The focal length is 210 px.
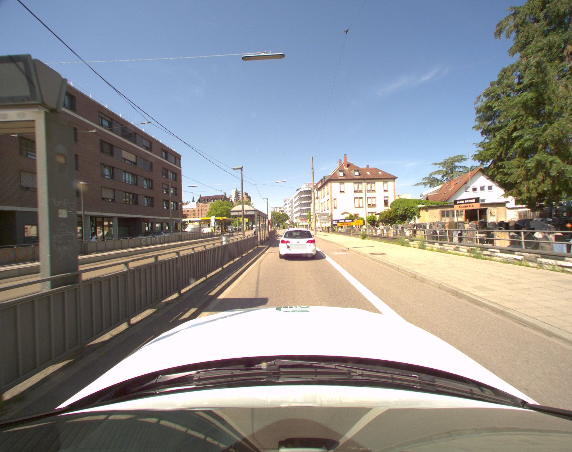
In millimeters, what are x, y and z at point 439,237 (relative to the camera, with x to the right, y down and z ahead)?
(7868, 598, 10816)

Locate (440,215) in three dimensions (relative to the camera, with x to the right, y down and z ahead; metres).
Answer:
(20.97, -1.41, 28.70)

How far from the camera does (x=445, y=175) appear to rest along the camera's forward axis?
254ft

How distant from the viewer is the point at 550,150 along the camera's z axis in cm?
769

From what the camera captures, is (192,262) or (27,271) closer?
(192,262)

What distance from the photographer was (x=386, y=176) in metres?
48.2

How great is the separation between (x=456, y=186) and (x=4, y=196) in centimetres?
6523

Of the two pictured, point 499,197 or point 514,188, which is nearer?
point 514,188

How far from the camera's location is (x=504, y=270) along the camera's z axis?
5734 millimetres

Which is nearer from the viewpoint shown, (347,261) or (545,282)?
(545,282)

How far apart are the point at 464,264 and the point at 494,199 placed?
459 centimetres

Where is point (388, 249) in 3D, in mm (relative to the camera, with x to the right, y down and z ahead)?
(5596, 1259, 11657)

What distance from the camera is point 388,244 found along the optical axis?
45.9 feet

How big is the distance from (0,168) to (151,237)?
1165 centimetres

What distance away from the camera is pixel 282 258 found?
968 centimetres

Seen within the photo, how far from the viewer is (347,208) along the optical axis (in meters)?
47.0

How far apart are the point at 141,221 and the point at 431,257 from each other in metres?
37.8

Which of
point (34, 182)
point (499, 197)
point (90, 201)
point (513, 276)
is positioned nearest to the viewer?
point (513, 276)

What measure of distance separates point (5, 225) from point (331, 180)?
4538 centimetres

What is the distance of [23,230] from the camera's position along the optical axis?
19.0m

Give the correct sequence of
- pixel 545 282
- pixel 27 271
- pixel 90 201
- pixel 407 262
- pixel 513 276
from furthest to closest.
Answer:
pixel 90 201
pixel 27 271
pixel 407 262
pixel 513 276
pixel 545 282

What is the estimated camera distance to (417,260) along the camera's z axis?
803 centimetres

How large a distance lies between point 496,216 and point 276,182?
3012 centimetres
